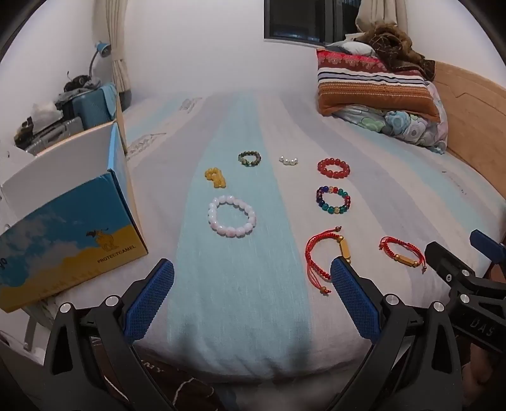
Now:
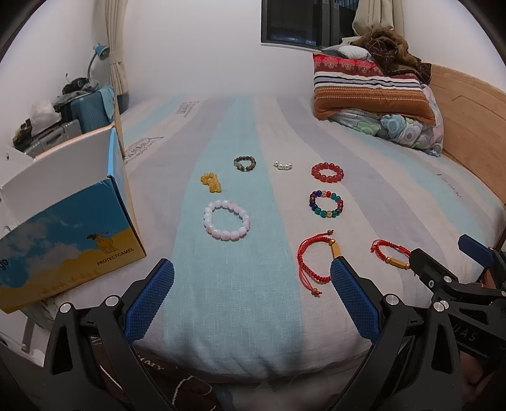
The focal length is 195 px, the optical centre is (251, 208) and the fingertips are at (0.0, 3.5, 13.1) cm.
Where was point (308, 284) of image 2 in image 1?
[316, 282]
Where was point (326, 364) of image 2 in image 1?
[333, 364]
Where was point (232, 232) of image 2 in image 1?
[238, 228]
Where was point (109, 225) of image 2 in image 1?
[109, 222]
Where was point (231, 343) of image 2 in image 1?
[236, 345]
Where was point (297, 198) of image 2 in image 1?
[303, 194]
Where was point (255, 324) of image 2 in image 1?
[262, 326]
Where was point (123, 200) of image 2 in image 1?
[124, 195]
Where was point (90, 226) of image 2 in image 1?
[90, 222]
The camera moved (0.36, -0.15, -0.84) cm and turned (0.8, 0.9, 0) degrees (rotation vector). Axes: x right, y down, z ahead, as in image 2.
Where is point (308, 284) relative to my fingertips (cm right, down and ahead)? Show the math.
Same point in image 1: (316, 282)
Lens distortion: small
With the camera's turn undone = (316, 282) rotated by (-0.8, -0.9, 0) degrees = (313, 285)
Parallax in x = 313 - 308 = 5 px, too small to triangulate
Estimated depth ~ 19.6 cm
Right of the camera ~ 6.2 cm
Down from the camera ~ 8.4 cm
From the fingertips = (right, down, depth) - fingertips = (6.2, 8.4, 19.6) - (0.0, 3.5, 13.1) = (6.2, 4.9, 6.5) cm
Is that point where the fingertips would close? no
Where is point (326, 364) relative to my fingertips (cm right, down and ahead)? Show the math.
Same point in image 1: (333, 364)
Lens distortion: too large to triangulate
Estimated depth ~ 13.7 cm
Right of the camera ~ 7.5 cm
Down from the camera ~ 15.7 cm
From the fingertips = (right, down, depth) - fingertips = (7.5, 15.7, 13.7) - (0.0, 3.5, 13.1) = (7.5, 12.2, 0.6) cm
Is that point where the fingertips would close? no
